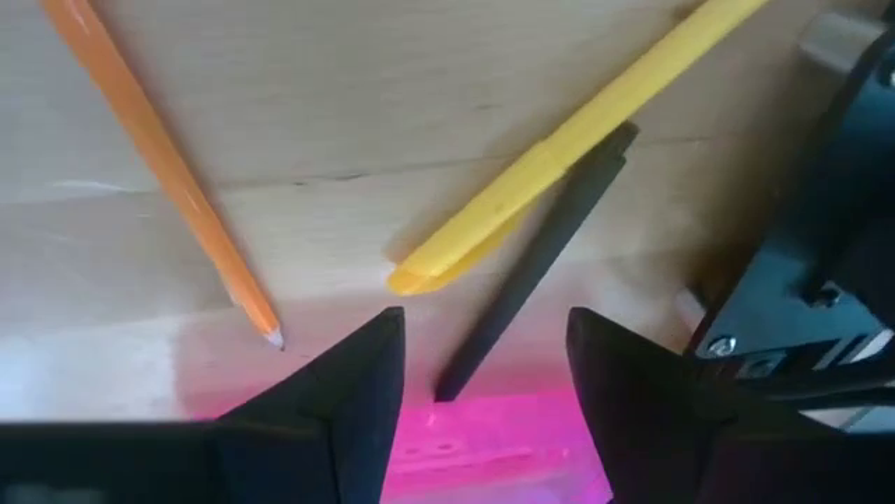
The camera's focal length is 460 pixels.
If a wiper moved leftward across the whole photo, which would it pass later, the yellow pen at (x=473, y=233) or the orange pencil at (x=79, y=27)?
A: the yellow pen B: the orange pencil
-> B
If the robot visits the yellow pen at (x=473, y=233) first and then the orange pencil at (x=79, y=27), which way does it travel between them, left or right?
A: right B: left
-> B
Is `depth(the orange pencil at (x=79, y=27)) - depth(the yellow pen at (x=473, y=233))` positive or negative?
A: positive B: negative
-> B
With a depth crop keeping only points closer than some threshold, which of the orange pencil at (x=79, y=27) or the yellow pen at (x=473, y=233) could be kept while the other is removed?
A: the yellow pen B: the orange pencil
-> B
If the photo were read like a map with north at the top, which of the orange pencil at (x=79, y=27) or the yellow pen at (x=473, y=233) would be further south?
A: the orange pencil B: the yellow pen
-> B
